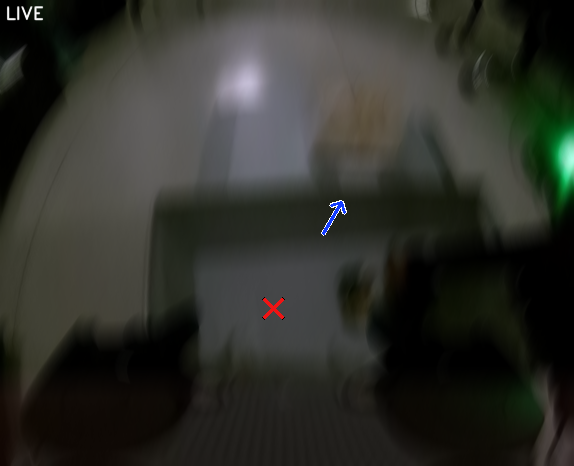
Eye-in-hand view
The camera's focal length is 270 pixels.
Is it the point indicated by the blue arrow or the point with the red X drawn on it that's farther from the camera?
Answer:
The point with the red X drawn on it.
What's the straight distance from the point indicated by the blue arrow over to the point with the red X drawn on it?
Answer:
147 mm.
